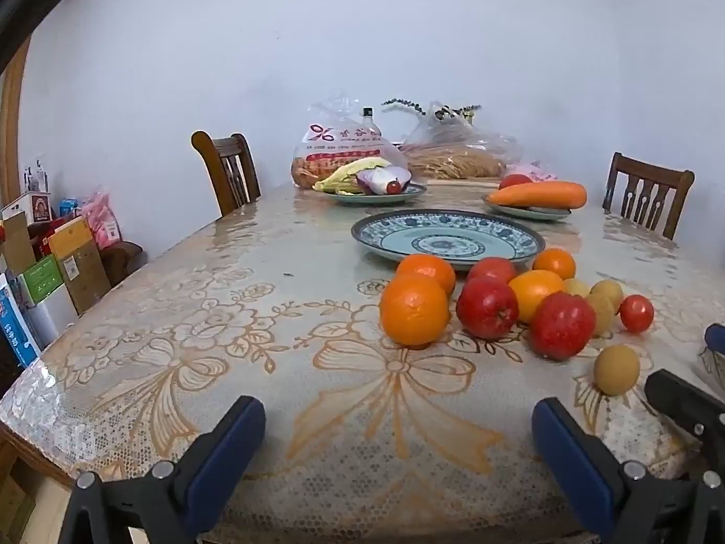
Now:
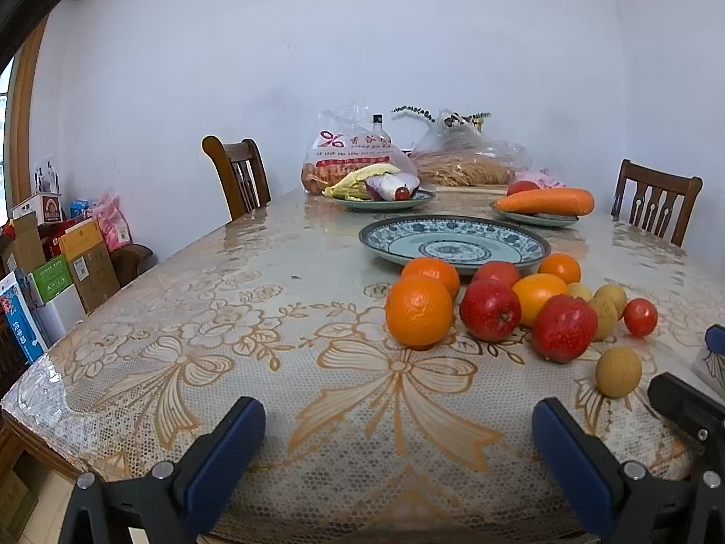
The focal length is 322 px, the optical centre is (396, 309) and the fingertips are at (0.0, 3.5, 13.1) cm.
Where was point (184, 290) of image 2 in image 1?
[175, 290]
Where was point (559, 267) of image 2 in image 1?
[554, 262]
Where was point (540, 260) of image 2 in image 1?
[535, 255]
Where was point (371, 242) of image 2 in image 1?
[363, 237]
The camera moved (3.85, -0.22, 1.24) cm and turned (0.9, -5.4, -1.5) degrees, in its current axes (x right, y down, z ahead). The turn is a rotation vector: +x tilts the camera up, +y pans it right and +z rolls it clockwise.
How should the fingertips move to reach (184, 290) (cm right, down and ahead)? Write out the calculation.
Same point in image 1: (175, 290)
Lens distortion: too large to triangulate
Depth ≈ 23.0 cm
Right of the camera ≈ -18.0 cm
Down from the camera ≈ -1.6 cm
Offset = (right, down, depth) - fingertips = (-18.0, -1.6, 23.0) - (0.0, 3.5, 13.1) = (-18.0, -5.1, 9.9) cm
Between the fingers? no
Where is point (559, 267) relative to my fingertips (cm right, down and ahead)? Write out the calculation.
Same point in image 1: (554, 262)
Lens distortion: too large to triangulate
Depth ≈ 20.2 cm
Right of the camera ≈ 11.3 cm
Down from the camera ≈ -3.0 cm
Offset = (right, down, depth) - fingertips = (11.3, -3.0, 20.2) - (0.0, 3.5, 13.1) = (11.3, -6.5, 7.1) cm
Between the fingers? no
